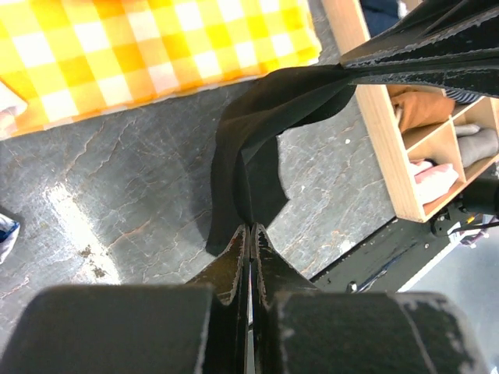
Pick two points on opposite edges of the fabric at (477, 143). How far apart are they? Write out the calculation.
Physical span ≈ 4.1 cm
Opposite edges: (474, 134), (483, 158)
Span in pixels = √((483 - 474)² + (158 - 134)²) = 26 px
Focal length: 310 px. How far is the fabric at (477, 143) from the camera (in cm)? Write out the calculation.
Distance from the camera = focal length · physical span / span in pixels = 310 · 4.1 / 26 = 48.9 cm
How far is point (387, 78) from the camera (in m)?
0.138
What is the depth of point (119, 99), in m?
0.297
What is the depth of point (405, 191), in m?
0.447
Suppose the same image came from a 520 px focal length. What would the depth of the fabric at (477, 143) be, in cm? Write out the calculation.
Distance from the camera = focal length · physical span / span in pixels = 520 · 4.1 / 26 = 82.0 cm
